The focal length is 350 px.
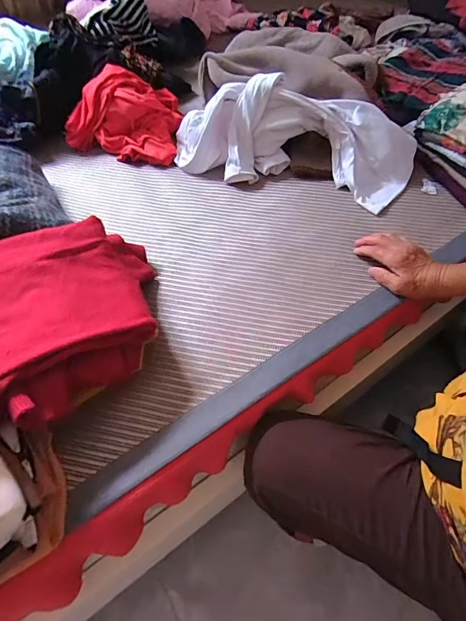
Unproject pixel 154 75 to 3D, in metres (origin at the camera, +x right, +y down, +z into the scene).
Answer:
(-0.194, -0.588, 0.852)

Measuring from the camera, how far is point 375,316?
0.50 meters

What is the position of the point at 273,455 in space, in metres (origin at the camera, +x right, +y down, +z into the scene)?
(0.049, 0.169, 0.430)

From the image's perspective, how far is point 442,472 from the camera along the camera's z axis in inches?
14.16

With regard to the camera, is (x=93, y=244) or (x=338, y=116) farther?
(x=338, y=116)

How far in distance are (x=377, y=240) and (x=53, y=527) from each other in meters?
0.55

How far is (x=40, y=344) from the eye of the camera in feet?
1.32

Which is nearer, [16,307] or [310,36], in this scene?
[16,307]

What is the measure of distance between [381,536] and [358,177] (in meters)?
0.56

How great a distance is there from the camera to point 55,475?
419mm

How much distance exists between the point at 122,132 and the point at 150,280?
0.41 metres

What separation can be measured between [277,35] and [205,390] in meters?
0.99

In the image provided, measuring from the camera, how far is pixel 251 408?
0.46 m

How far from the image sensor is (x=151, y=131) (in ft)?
2.52

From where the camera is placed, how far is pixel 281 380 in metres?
0.46

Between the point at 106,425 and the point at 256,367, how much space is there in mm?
197

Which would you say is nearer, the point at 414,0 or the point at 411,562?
the point at 411,562

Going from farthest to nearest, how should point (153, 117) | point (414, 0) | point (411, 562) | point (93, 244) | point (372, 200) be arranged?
1. point (414, 0)
2. point (153, 117)
3. point (372, 200)
4. point (93, 244)
5. point (411, 562)

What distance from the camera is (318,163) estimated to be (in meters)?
0.67

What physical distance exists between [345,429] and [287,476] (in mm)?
101

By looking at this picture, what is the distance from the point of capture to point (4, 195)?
58.3 centimetres

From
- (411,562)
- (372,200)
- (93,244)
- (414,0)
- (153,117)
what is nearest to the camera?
(411,562)

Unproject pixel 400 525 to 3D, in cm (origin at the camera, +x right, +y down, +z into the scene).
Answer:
(18.5, 23.3, 39.5)
